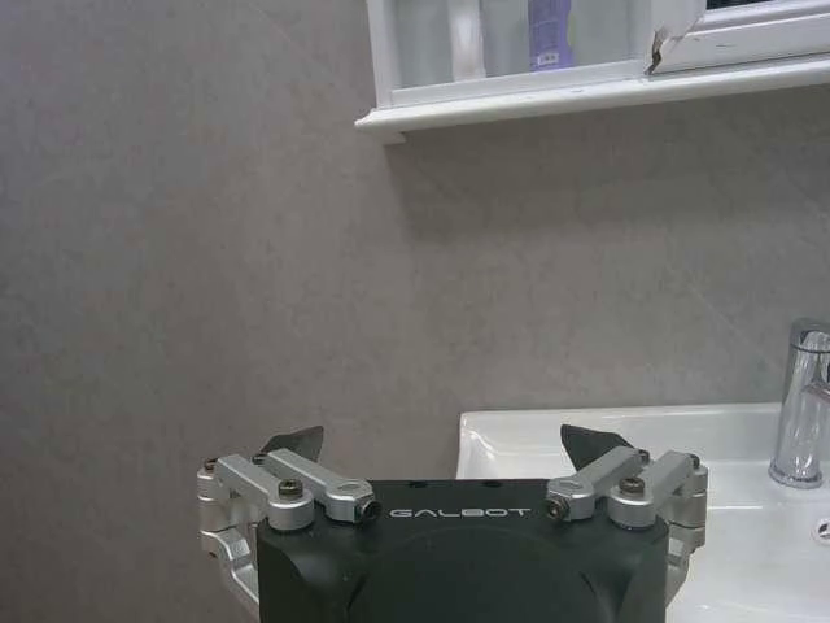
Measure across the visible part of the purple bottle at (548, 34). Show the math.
True span ≈ 4.0 cm
Endpoints: (530, 35), (569, 34)
Span in the image = √((569 − 530)² + (35 − 34)²) = 39 px
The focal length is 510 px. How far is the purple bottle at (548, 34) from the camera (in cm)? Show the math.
Depth = focal length × true span / span in the image = 510 × 4.0 / 39 = 52.3 cm
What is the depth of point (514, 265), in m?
0.653
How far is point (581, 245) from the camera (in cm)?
63.5
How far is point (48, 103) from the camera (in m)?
0.700
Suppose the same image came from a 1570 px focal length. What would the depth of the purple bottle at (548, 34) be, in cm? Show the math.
Depth = focal length × true span / span in the image = 1570 × 4.0 / 39 = 161.0 cm
